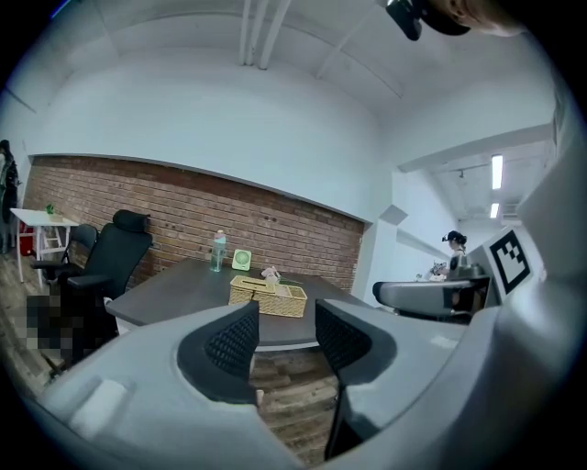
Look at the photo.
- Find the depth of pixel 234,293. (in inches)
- approximately 19.5 inches
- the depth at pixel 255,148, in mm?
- approximately 992 millimeters
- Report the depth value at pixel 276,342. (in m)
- approximately 0.363 meters
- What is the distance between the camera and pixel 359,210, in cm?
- approximately 137.6 centimeters
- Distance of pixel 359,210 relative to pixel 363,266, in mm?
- approximately 643 millimeters
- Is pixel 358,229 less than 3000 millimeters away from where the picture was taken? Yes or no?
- yes
